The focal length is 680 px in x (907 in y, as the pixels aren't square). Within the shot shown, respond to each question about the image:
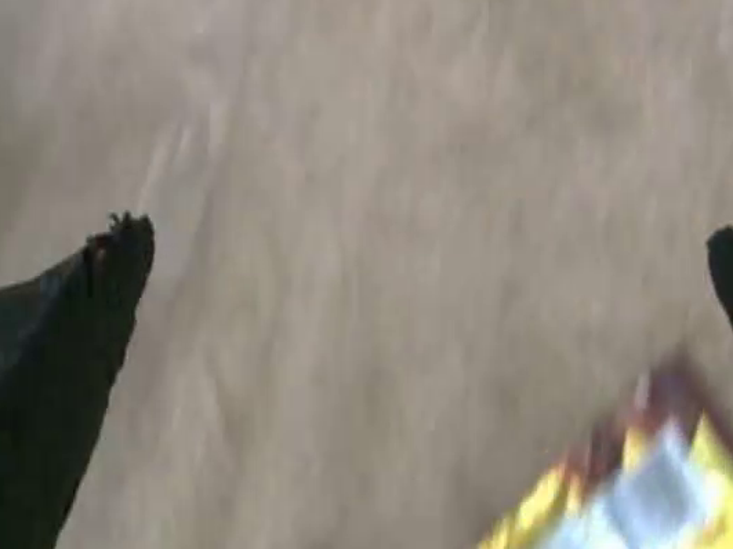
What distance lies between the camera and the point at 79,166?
0.401 metres

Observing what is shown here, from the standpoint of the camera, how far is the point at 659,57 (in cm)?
31.0

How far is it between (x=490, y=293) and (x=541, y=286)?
0.022 meters

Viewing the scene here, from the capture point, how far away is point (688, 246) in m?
0.273

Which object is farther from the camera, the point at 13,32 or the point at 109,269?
the point at 13,32

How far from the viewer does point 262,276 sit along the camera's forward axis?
1.084 feet

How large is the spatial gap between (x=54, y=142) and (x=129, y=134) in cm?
5.6

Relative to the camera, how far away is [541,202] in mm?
301

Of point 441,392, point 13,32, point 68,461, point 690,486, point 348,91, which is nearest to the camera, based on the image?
point 68,461

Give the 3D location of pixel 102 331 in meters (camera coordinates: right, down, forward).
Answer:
(-0.041, 0.007, 0.105)

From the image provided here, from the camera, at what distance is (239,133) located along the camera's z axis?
0.372 meters

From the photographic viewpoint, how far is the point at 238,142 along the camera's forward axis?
1.210 feet

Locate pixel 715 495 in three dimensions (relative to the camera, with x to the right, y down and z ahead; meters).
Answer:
(0.118, 0.056, 0.226)

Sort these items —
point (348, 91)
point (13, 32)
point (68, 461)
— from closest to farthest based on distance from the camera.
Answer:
point (68, 461) → point (348, 91) → point (13, 32)

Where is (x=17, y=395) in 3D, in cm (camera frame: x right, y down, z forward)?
(-4.3, 1.1, 8.3)

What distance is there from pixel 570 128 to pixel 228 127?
185mm

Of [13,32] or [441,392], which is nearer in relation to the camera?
[441,392]

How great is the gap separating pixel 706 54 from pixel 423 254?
14.7cm

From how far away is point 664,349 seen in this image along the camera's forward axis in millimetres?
260

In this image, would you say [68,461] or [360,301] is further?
[360,301]

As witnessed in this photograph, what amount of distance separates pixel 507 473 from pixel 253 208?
0.166 meters

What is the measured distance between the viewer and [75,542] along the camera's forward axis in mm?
305

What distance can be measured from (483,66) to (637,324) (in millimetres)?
128
